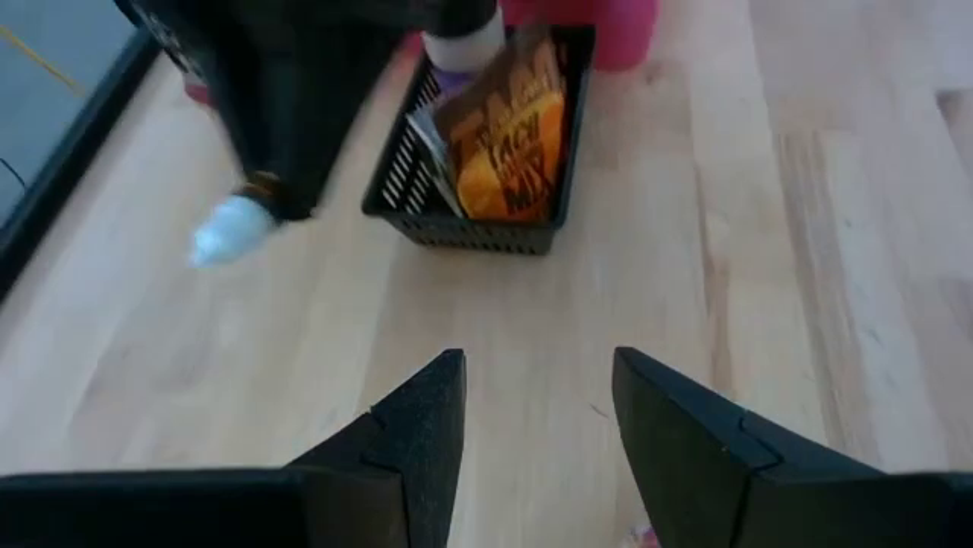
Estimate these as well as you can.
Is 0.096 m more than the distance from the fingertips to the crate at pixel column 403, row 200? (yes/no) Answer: no
